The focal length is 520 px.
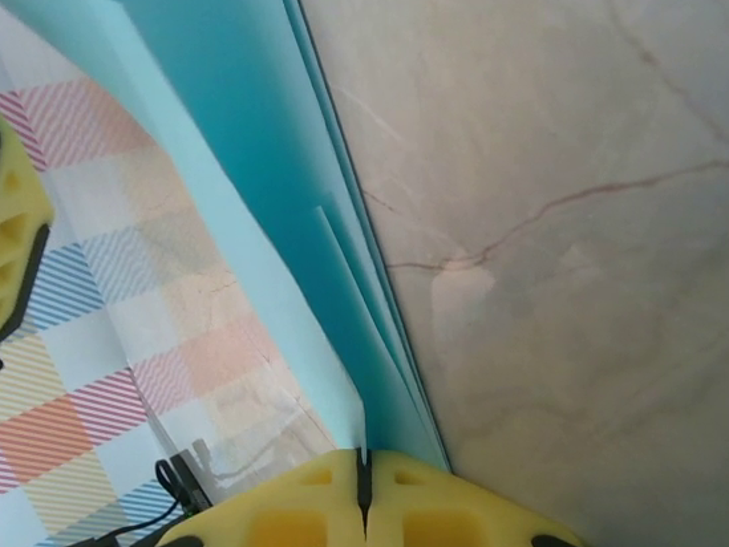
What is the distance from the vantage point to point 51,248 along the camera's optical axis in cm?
59.5

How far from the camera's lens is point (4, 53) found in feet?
1.474

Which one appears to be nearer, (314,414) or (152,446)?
(314,414)

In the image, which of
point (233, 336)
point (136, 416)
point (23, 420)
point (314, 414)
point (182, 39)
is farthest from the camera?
point (136, 416)

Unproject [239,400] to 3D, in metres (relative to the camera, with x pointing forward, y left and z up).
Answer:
(0.187, 0.045, -0.046)

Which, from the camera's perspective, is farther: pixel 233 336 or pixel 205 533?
pixel 233 336

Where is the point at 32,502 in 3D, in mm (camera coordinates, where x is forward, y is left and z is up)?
(625, 408, -282)

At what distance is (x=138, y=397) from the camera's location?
675mm

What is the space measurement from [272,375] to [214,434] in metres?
0.150

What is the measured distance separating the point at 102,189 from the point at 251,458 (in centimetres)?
16.3

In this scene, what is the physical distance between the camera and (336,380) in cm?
9.3

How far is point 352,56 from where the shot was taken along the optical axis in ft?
0.211

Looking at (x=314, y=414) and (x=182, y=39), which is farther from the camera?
(x=314, y=414)

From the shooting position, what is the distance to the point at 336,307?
85 millimetres

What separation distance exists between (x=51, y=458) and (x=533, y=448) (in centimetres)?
73.1

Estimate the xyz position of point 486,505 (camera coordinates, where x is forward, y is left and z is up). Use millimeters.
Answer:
(68, -16, -31)

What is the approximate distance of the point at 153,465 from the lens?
0.698m

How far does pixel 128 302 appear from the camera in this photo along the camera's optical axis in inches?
14.75

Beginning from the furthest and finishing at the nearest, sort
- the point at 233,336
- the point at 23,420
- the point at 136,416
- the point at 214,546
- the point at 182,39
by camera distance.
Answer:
the point at 136,416 → the point at 23,420 → the point at 233,336 → the point at 182,39 → the point at 214,546

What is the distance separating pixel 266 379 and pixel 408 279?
0.089m

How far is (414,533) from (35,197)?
0.323 feet

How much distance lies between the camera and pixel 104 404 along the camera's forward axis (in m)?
0.655

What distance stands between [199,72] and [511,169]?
57 mm
